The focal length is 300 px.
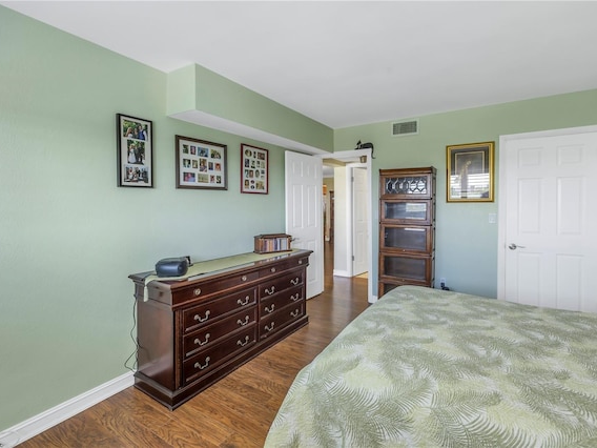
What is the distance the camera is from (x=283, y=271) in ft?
10.3

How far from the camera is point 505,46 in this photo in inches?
82.6

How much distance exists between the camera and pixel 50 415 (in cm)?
195

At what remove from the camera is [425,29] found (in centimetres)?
192

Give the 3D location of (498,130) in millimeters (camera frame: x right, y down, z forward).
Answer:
(2285, -1060, 3289)

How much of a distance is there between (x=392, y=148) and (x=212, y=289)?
298 centimetres

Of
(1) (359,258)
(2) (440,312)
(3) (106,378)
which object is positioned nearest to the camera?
(2) (440,312)

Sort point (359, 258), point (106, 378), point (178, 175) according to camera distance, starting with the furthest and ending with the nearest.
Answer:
point (359, 258) → point (178, 175) → point (106, 378)

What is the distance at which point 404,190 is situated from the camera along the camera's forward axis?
3.62 metres

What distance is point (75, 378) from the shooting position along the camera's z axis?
2082 mm

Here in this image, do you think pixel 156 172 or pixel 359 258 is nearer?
pixel 156 172

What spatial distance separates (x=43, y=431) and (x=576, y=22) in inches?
166

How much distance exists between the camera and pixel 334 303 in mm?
4211

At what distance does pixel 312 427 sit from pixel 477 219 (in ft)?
10.4

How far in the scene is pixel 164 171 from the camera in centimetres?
258

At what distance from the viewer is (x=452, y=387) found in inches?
43.8

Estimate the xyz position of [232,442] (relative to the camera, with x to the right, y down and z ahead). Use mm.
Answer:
(-377, 1265, 1750)

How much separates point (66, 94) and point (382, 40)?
7.04ft

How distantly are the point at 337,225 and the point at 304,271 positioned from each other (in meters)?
2.74

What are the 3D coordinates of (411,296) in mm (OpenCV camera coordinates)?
(865, 548, 2233)

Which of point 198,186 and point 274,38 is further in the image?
point 198,186

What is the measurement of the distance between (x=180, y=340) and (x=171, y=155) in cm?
152

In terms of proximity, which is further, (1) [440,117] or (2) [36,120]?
(1) [440,117]
